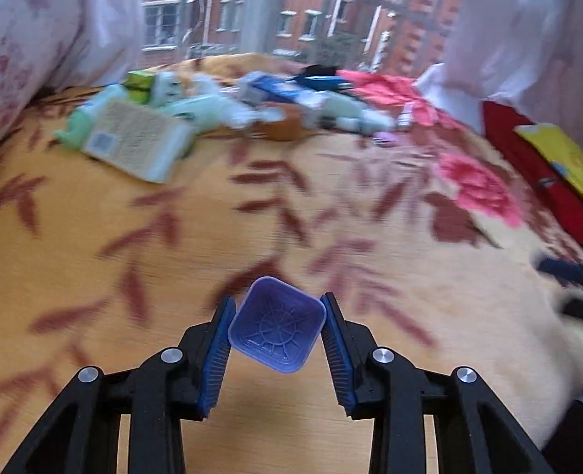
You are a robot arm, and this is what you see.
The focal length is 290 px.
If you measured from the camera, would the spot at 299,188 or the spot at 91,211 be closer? spot at 91,211
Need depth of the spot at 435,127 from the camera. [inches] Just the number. 19.9
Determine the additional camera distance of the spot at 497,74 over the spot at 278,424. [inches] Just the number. 15.9
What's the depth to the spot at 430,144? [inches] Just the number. 17.7
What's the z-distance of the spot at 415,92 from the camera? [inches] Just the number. 22.8
